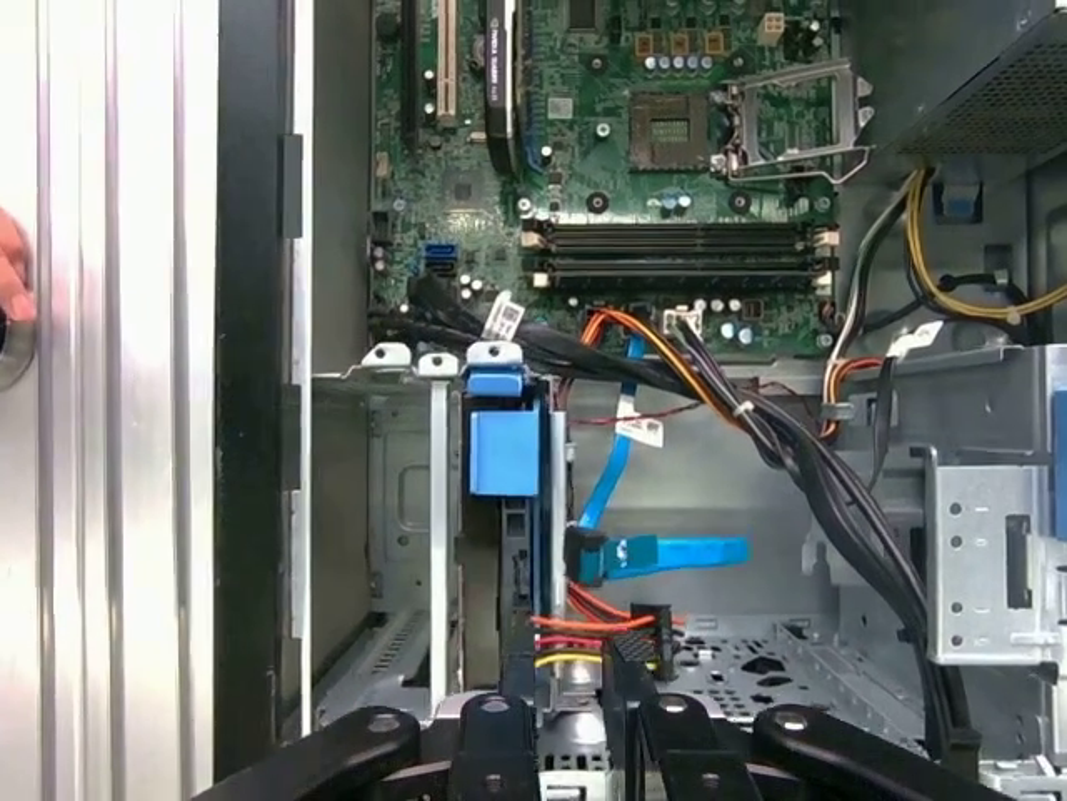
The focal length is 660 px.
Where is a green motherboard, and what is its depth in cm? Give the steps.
Pixel: (612, 199)
Edge pixels: (374, 180), (827, 180)
Apparent size = 827 − 374 = 453 px
Actual size ≈ 23.9 cm
Depth = focal length × actual size / apparent size = 660 × 23.9 / 453 = 34.8 cm
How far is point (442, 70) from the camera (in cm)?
33.9
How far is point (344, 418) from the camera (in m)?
0.318
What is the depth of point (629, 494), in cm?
36.5
